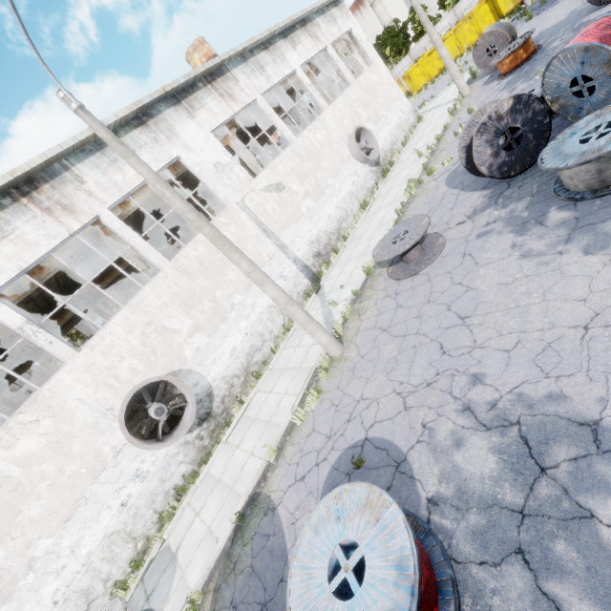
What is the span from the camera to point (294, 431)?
818 cm

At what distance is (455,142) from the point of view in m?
14.7

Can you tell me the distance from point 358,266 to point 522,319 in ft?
25.1

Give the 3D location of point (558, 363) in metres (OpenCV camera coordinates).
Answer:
(3.86, 0.88, 4.65)

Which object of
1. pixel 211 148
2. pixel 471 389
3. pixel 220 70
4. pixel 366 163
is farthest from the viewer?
pixel 366 163

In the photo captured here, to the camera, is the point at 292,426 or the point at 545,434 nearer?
the point at 545,434

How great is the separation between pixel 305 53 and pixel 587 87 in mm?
15265

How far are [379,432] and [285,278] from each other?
30.0 feet

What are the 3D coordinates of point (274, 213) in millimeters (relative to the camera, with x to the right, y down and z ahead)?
(-1463, -4344, 14406)

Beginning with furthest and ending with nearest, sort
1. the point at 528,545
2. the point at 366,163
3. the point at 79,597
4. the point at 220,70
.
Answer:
the point at 366,163, the point at 220,70, the point at 79,597, the point at 528,545

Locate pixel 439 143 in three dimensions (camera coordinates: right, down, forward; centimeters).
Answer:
(722, -871, 1644)

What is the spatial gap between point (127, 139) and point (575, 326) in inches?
554

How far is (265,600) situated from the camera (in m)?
5.42

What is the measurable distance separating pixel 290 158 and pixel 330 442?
45.2 ft

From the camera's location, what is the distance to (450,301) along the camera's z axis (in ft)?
24.1

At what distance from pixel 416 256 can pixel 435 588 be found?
7.94m

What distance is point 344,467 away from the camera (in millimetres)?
6203

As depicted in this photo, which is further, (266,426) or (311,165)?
(311,165)

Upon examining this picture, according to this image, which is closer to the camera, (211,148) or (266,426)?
(266,426)

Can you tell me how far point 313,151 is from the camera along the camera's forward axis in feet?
54.7

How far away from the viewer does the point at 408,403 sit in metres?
6.16

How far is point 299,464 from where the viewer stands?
7195mm

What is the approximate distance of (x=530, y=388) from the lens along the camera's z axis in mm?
4703
